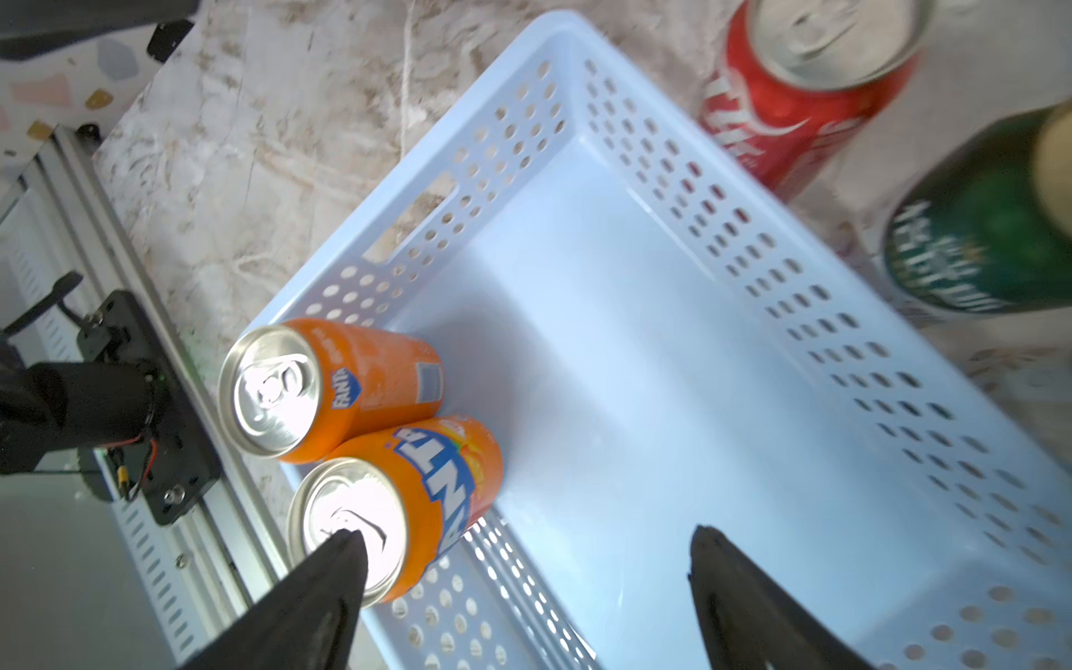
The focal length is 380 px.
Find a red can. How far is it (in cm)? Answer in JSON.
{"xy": [817, 61], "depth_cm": 12.7}
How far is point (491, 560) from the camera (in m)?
0.249
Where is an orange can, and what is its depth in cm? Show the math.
Location: (407, 484)
Opposite edges: (339, 446), (446, 550)
Size in the image = √((446 - 339)² + (550 - 446)²) = 149 px
Physical size ≈ 6.1 cm
Depth = focal length · physical size / size in the image = 380 · 6.1 / 149 = 15.6 cm
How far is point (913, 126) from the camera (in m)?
0.213
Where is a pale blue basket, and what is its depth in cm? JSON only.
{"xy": [690, 378], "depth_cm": 22.8}
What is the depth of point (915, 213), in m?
0.146
